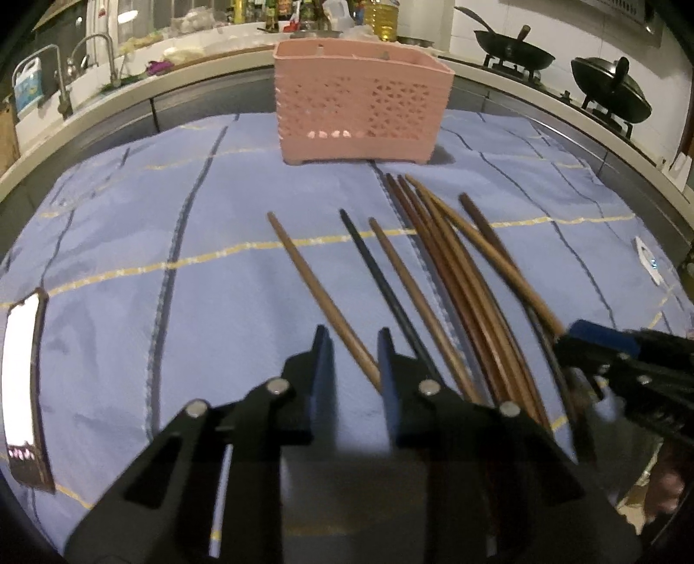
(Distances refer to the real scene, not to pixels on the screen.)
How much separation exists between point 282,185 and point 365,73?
11.8 centimetres

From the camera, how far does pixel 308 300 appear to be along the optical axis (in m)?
0.139

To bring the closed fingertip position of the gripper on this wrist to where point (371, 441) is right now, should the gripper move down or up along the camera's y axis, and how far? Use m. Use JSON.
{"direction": "down", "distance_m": 0.037}

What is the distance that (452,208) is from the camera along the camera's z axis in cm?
20.5

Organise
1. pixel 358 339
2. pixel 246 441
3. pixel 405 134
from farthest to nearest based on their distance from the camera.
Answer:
pixel 405 134 → pixel 358 339 → pixel 246 441

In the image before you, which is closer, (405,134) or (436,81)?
(436,81)

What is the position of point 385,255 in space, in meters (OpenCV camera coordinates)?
(0.021, -0.011, 0.166)

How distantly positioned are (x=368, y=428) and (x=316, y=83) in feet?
0.771

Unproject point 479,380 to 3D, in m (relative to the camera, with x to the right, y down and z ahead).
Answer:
(0.066, 0.055, 0.119)

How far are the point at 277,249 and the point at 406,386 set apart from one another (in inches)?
4.50

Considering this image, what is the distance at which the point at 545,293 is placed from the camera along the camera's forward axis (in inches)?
6.20

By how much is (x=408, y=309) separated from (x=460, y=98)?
2.537 ft

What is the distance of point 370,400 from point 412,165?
8.69 inches

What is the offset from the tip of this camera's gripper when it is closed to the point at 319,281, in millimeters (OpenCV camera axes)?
(-17, -31, 17)

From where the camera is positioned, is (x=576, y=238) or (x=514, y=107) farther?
(x=514, y=107)

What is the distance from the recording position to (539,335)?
13.5cm

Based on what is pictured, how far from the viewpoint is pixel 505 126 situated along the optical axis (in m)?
0.423

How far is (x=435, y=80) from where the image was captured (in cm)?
18.3

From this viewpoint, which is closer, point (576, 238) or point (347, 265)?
point (347, 265)

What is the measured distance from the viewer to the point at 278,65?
0.518 ft

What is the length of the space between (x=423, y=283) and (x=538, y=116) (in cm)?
68.5

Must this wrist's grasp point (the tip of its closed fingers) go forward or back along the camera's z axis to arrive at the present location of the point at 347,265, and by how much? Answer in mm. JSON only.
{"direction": "forward", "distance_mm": 27}

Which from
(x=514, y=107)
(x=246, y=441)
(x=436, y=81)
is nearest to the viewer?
(x=246, y=441)

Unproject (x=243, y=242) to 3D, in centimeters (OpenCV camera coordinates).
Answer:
(-6.9, -2.0, 16.0)

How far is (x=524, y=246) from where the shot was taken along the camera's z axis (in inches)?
7.33

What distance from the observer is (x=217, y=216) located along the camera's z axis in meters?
0.174

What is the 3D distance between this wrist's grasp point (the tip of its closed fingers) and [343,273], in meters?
0.042
